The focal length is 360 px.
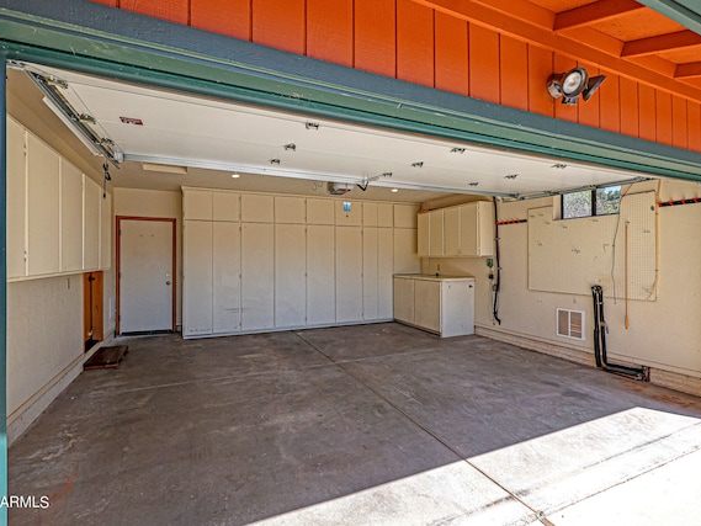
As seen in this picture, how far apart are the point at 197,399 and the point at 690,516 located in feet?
12.2

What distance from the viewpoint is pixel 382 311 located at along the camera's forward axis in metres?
7.67

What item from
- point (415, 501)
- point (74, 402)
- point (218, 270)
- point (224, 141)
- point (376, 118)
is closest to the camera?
point (376, 118)

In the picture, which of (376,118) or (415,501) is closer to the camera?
(376,118)

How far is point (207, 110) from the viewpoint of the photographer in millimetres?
2228

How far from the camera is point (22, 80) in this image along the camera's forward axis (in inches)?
94.8

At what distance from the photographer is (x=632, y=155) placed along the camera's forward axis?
87.0 inches

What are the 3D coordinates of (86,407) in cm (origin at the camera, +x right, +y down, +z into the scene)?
(-242, 133, 335)

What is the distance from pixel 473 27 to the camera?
5.33ft

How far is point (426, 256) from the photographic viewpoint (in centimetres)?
766

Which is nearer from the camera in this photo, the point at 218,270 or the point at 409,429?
the point at 409,429

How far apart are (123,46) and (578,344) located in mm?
5557

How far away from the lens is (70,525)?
189 centimetres

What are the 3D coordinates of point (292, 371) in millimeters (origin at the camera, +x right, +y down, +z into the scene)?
(-708, 1332, 4431)

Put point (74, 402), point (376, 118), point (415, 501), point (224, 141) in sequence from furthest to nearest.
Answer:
point (74, 402)
point (224, 141)
point (415, 501)
point (376, 118)

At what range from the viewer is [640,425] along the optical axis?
9.73 ft

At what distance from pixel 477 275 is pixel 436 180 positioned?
274 cm

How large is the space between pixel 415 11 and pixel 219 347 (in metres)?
5.25

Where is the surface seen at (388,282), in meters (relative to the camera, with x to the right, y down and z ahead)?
(0.83, 0.43, 7.73)

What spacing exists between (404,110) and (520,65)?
0.72 metres

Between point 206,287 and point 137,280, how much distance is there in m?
1.25

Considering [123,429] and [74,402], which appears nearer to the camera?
[123,429]

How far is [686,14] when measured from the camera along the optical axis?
1.10 meters
